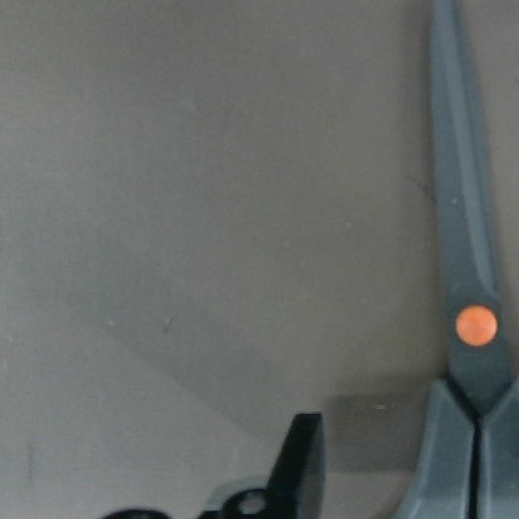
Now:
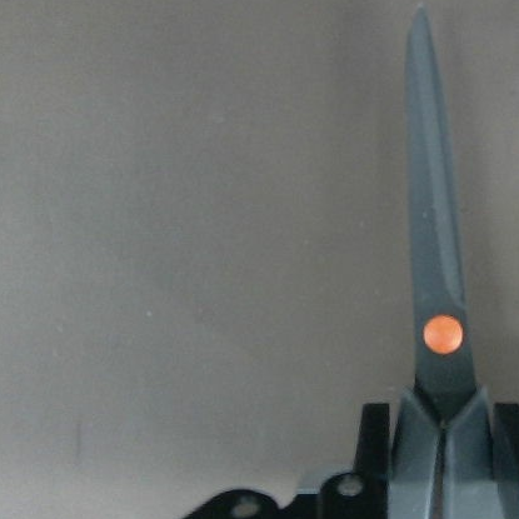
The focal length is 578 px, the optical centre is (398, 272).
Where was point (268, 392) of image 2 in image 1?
[242, 410]
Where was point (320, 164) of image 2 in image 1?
[303, 157]
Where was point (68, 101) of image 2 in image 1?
[20, 84]
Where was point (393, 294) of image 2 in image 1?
[382, 303]
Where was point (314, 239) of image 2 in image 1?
[295, 241]
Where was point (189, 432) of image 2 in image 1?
[154, 454]
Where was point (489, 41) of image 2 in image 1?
[491, 24]
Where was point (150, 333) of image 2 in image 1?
[111, 343]
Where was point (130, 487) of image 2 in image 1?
[88, 514]
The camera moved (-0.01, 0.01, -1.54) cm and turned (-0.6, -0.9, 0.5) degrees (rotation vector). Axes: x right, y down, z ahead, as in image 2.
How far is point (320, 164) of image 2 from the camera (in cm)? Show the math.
Same point in image 1: (303, 157)
Lens distortion: small
With the camera's turn undone = (303, 157) rotated by (0.6, 0.9, -0.5) degrees = (311, 152)
Shift in y = 152 - 164 = -12 px
Pixels from centre = 152 - 272 = -120 px
Depth = (focal length * move down - pixels from centre * move ahead) / shift = (578 * 0.01 - (-120) * (-1.54)) / (-12) = (5.78 - 184.8) / (-12) = -179.02 / (-12) = 14.9 cm
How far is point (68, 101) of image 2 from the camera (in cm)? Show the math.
Same point in image 1: (20, 84)
Lens distortion: small
With the camera's turn undone = (20, 84) rotated by (0.6, 0.9, -0.5) degrees = (30, 82)
Shift in x = 30 - 68 = -38 px
Pixels from centre = 30 - 398 = -368 px
Depth = (focal length * move right - pixels from centre * move ahead) / shift = (578 * (-0.01) - (-368) * (-1.54)) / (-38) = (-5.78 - 566.72) / (-38) = -572.5 / (-38) = 15.1 cm
